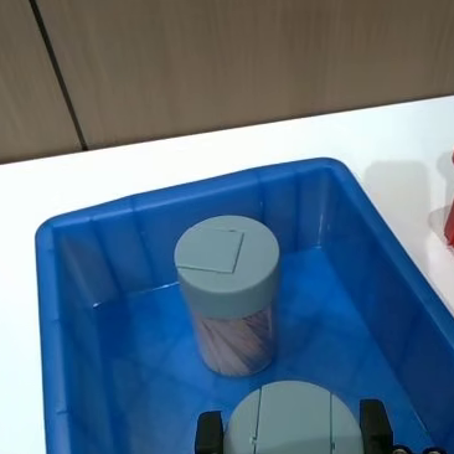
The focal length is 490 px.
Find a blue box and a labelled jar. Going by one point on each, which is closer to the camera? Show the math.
Blue box: pixel (366, 329), depth ≈ 28.8 cm
Labelled jar: pixel (226, 254), depth ≈ 21.7 cm
Depths: 21.7 < 28.8
Closer: labelled jar
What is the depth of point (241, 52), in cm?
39.6
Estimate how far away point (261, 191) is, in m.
0.282
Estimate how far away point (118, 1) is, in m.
0.344
